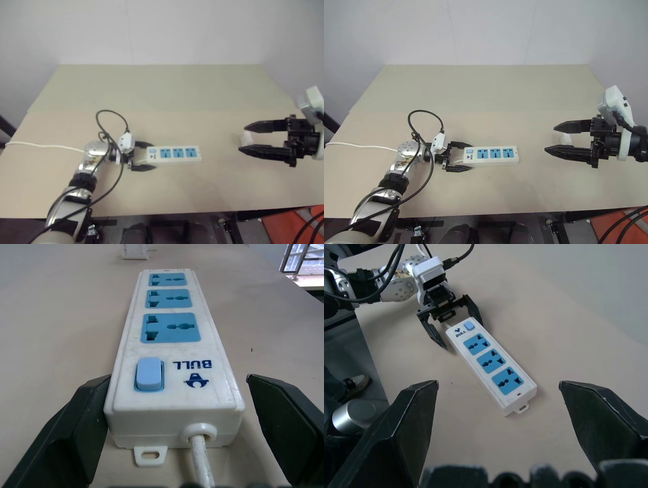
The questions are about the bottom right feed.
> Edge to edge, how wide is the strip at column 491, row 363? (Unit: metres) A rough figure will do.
About 0.06 metres.
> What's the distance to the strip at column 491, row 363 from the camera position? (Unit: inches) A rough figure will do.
Somewhere near 11 inches.
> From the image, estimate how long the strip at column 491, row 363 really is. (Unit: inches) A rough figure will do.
I'd put the strip at column 491, row 363 at 7 inches.
